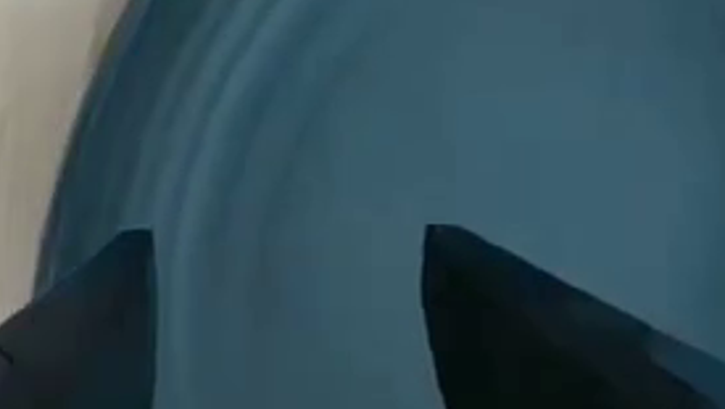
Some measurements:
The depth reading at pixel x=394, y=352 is 8.0 inches.
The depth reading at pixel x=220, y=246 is 6.5 inches.
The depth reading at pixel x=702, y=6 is 8.7 inches.
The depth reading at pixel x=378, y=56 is 6.8 inches.
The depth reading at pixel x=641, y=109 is 8.7 inches.
